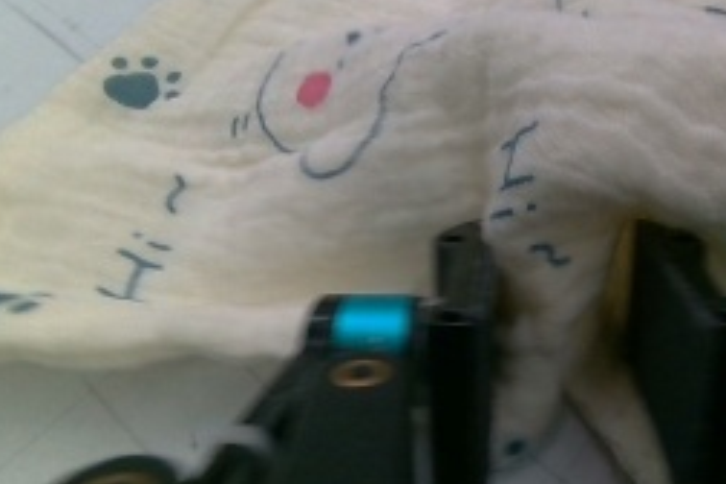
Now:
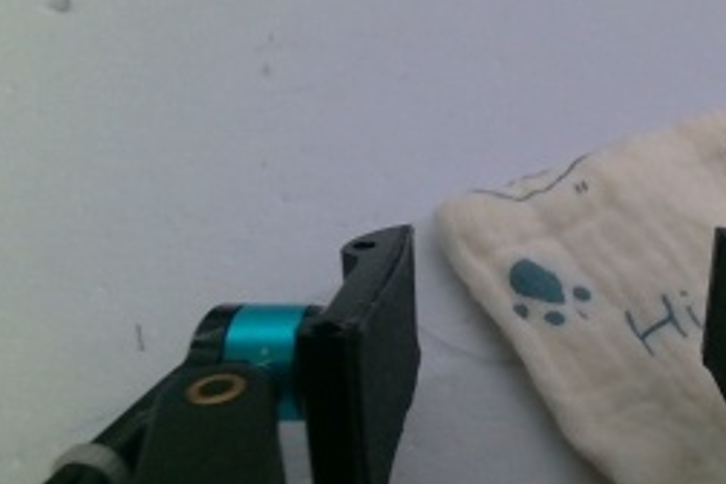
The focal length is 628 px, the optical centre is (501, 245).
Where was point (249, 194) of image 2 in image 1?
out of view
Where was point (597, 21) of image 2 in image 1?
out of view
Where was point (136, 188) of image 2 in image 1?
out of view
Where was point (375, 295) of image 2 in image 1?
on the gripper
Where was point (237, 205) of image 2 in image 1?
out of view
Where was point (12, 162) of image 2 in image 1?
out of view
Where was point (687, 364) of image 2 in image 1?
moved
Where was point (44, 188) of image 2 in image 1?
out of view
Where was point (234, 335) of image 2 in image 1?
on the gripper
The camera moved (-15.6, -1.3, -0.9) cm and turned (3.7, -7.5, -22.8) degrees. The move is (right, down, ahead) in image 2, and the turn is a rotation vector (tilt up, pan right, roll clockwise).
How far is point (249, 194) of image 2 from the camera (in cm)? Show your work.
Same point in image 1: out of view, so can't triangulate
Depth by eye ≈ 13.0 cm
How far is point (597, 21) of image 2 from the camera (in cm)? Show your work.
Same point in image 1: out of view, so can't triangulate
Depth by eye ≈ 17.3 cm
